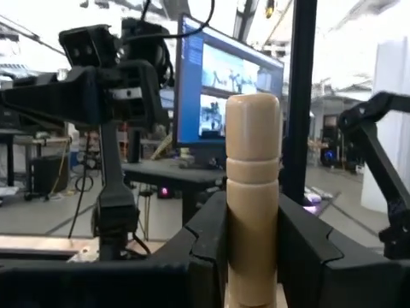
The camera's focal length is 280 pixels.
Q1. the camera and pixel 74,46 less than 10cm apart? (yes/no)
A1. No

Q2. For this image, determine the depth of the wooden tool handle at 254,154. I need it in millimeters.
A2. 82

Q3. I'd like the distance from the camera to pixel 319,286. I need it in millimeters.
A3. 64

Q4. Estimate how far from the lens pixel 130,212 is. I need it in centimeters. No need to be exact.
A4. 56

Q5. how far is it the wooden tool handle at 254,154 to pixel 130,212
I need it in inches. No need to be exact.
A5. 20

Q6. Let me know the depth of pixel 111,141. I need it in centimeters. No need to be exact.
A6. 61

